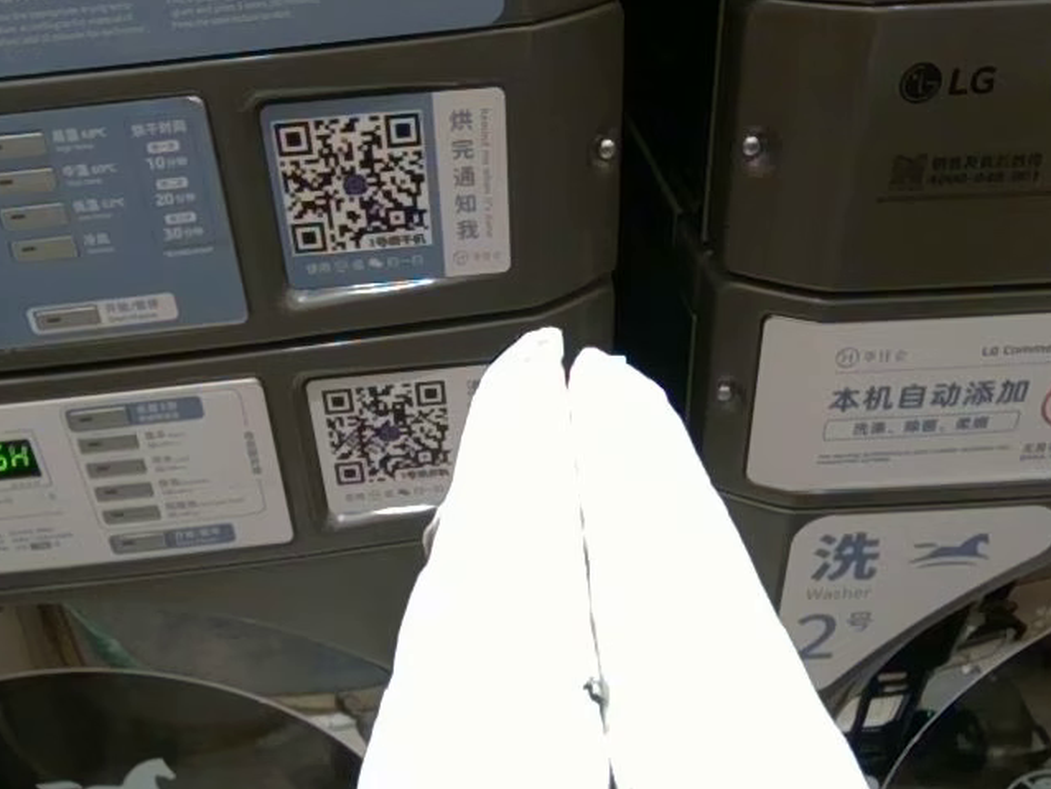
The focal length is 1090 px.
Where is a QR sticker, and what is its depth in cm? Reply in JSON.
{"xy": [353, 158], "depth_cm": 45.1}
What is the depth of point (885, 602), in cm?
63.3
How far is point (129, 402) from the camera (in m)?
0.508
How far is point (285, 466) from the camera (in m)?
0.545
